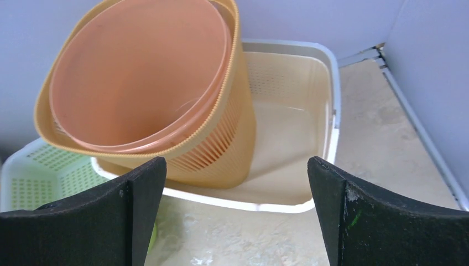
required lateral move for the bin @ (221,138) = left
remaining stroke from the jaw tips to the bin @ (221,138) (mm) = 102
